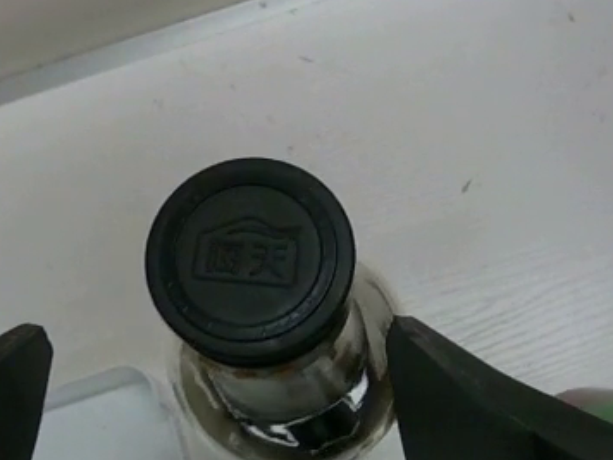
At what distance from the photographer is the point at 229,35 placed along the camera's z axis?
0.406 meters

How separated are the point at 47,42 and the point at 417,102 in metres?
0.228

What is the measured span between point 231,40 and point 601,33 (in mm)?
209

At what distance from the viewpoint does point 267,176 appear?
0.329 feet

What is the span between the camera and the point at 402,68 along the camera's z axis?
1.292ft

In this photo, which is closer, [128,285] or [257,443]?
[257,443]

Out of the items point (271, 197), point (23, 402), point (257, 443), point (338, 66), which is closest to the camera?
point (271, 197)

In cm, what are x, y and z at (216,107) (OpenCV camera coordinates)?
(-5.3, -7.0, 38.9)

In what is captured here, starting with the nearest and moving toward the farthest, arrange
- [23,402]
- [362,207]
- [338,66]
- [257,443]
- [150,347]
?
[23,402]
[257,443]
[150,347]
[362,207]
[338,66]

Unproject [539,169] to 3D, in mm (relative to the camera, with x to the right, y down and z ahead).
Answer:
(121, -31, 369)

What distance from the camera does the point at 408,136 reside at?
1.242ft

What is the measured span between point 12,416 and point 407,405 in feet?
0.244

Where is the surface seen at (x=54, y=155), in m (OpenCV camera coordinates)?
(-0.147, -0.043, 0.383)

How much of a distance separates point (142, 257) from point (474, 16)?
23.5 cm

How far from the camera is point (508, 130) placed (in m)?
0.378

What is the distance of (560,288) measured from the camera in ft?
1.140

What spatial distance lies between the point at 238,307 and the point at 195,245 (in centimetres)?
1.2

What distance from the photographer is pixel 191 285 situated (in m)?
0.097

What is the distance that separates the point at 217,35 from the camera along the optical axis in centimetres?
40.6

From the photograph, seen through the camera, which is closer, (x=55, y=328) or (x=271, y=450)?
(x=271, y=450)

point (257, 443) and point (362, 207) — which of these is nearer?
point (257, 443)

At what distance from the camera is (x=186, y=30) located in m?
0.411
